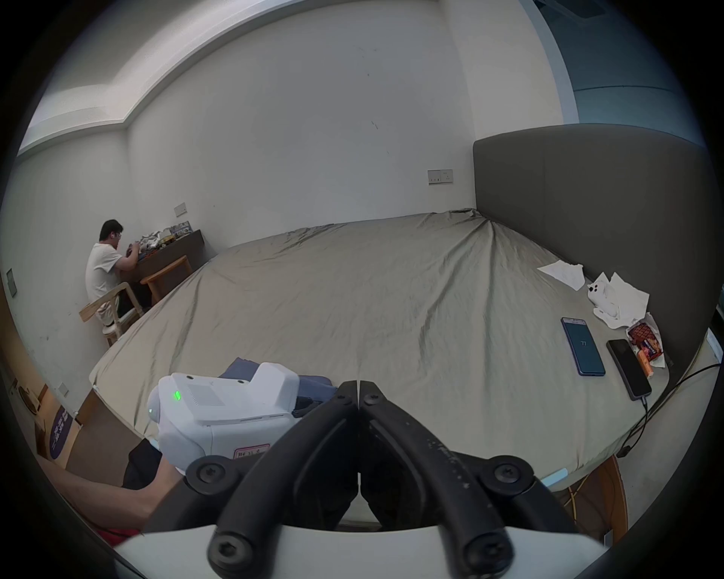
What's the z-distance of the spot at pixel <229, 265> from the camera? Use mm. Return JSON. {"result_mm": 1109}
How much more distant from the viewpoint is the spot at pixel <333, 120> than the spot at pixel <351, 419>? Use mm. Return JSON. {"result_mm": 1025}
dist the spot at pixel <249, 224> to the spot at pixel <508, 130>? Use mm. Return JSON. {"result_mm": 1837}
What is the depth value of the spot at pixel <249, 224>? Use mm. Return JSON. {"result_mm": 1490}
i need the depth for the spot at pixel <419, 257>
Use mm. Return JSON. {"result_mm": 753}
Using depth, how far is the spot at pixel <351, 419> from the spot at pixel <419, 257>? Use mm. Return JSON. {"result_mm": 729}
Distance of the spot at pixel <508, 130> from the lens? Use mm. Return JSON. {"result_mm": 721}
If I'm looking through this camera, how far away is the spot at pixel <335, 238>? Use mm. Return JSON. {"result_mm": 1146}
